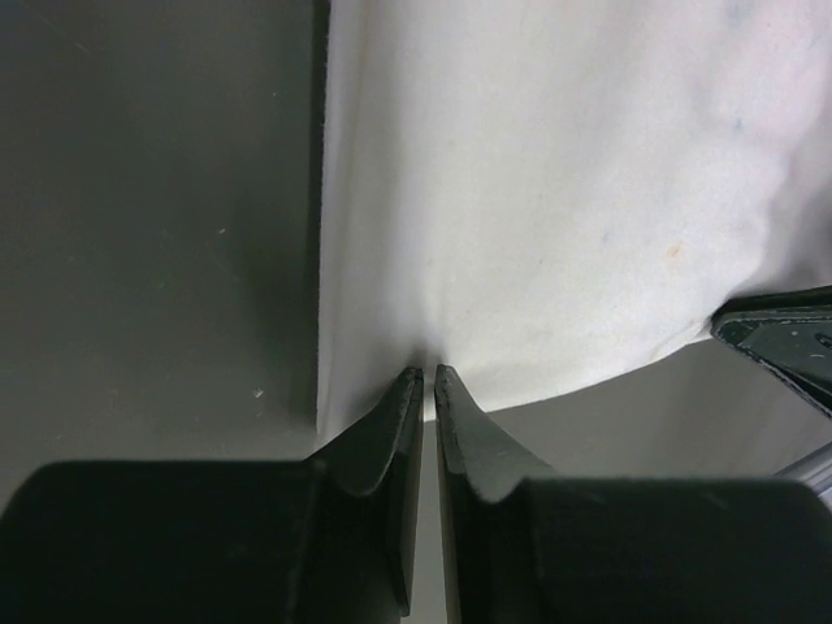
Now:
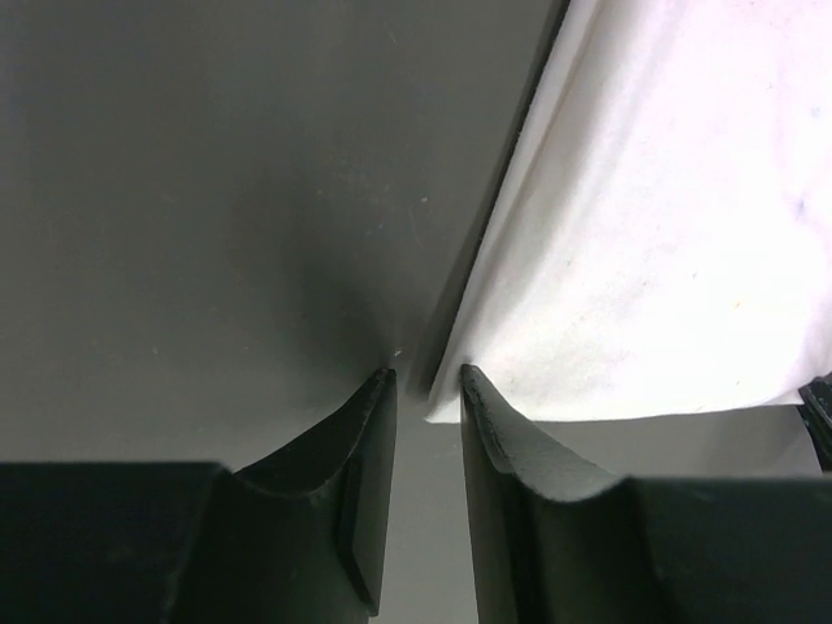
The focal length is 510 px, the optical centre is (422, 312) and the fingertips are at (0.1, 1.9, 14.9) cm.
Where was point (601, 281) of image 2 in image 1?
[484, 269]
